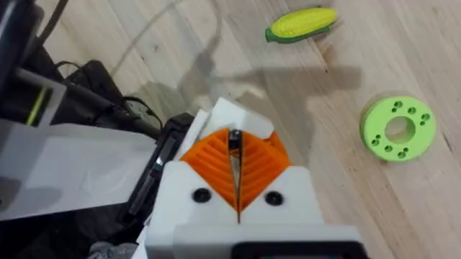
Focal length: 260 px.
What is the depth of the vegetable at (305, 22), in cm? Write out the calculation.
Real size ≈ 9.4 cm
Endpoints: (265, 36), (336, 13)
Size in pixels = √((336 - 265)² + (36 - 13)²) = 75 px
Depth = focal length · real size / size in pixels = 260 · 9.4 / 75 = 32.6 cm
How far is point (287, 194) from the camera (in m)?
0.122
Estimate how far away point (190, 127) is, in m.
0.213
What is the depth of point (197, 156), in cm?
14.9
